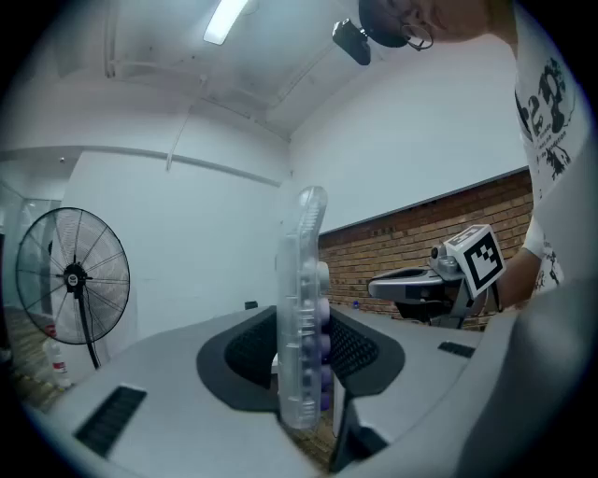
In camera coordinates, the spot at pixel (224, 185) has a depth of 145 cm.
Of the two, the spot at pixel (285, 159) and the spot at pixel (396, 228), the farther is the spot at pixel (285, 159).
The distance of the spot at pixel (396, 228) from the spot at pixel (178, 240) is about 198 cm.
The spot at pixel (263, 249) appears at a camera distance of 158 cm.
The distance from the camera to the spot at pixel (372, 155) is 121 cm.
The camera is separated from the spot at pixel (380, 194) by 114 cm.
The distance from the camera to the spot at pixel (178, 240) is 105 cm.
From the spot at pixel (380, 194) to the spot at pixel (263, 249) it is 133 cm.
